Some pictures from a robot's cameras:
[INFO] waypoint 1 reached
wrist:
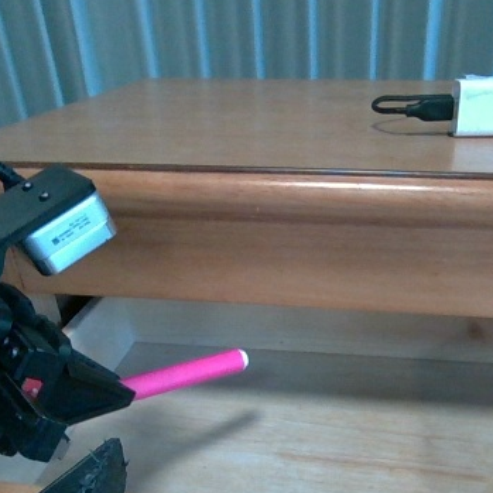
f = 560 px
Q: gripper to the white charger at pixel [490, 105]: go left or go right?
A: Right
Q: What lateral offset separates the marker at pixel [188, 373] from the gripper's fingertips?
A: Left 0.074 metres
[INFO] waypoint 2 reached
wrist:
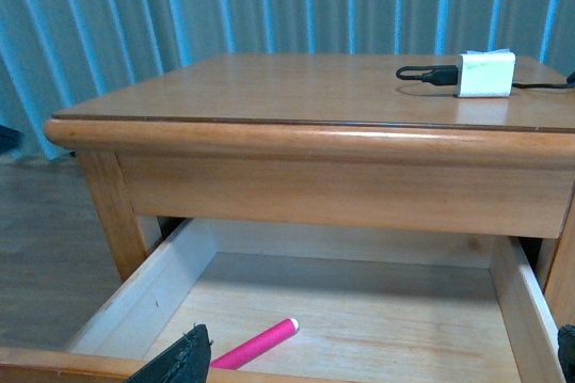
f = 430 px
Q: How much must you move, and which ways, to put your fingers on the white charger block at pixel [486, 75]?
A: Right 0.115 metres, up 0.011 metres, forward 0.310 metres
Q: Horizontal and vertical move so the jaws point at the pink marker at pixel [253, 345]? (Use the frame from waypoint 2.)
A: Left 0.089 metres, down 0.204 metres
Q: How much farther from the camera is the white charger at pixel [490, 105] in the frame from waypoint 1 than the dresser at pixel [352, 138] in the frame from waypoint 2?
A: 0.051 metres
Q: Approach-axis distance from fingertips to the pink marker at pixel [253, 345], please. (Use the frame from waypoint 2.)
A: 0.209 metres
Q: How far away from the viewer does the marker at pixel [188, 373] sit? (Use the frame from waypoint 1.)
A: 0.329 metres
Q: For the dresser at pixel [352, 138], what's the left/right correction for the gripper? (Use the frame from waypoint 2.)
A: Left 0.001 metres
